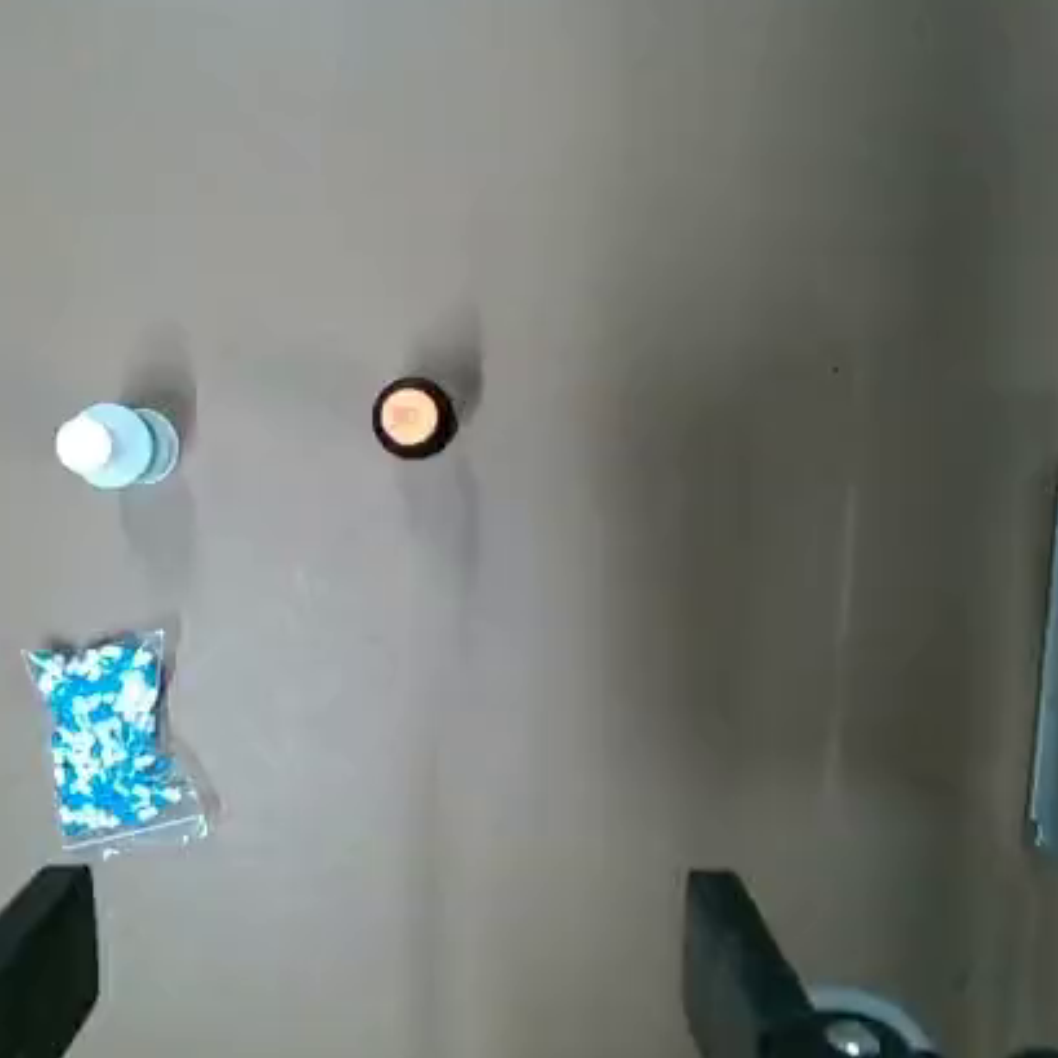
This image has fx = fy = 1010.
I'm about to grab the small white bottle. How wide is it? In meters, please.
~0.045 m
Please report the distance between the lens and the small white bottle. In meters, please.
~0.531 m
